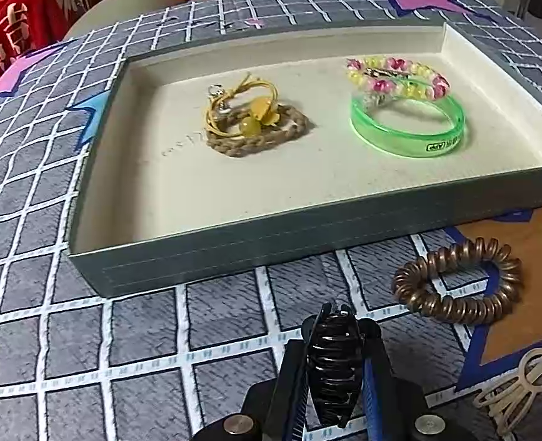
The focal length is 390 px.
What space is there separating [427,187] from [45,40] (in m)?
0.990

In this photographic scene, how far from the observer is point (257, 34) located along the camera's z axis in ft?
0.973

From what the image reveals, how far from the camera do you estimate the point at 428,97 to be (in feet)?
0.737

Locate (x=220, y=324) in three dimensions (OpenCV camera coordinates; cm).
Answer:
(-2.3, 4.4, 16.1)

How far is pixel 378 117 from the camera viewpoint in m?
0.246

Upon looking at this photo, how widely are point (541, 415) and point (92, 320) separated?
0.207 meters

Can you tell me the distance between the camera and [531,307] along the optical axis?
0.147 meters

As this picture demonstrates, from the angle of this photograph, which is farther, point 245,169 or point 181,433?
point 245,169

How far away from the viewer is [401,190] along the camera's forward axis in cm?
15.6

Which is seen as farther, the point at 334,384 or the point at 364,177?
the point at 364,177

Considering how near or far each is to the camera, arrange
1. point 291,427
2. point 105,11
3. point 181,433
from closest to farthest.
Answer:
point 291,427, point 181,433, point 105,11

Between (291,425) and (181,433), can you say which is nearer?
(291,425)

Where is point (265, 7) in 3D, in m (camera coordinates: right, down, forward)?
(-0.017, -0.269, 0.436)

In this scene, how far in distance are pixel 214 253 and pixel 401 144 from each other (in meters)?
0.126

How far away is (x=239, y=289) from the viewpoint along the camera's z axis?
17.3cm

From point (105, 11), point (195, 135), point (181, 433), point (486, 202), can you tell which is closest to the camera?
point (181, 433)

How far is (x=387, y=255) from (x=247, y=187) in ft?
0.276

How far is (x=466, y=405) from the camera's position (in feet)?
0.409

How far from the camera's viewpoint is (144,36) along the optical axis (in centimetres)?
41.7

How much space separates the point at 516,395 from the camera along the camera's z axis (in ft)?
0.397

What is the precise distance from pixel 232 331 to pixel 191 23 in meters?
0.393

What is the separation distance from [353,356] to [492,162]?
6.93 inches

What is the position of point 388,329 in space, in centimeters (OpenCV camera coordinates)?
(4.8, 4.5, 15.1)
